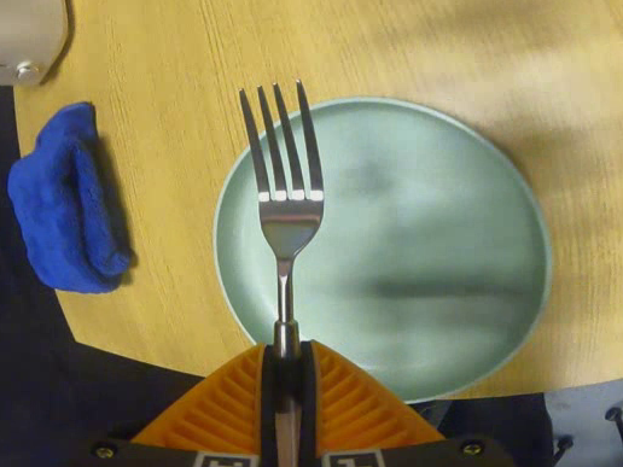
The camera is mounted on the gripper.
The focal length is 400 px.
**From where the camera stands, is point x=435, y=123 or point x=208, y=431 closer?**
point x=208, y=431

**From where the camera stands, is point x=184, y=338 or point x=290, y=25 closer?**
point x=290, y=25

**From where the camera stands, is point x=159, y=238 or point x=531, y=91 closer?**
point x=531, y=91

**Camera distance of point x=598, y=275?**
18.1cm

**Estimate how far point x=159, y=238 lies from point x=435, y=123 in the physical scene.**
25.2cm

**Measure point x=290, y=25 to point x=208, y=431, straight line.**
25.2cm

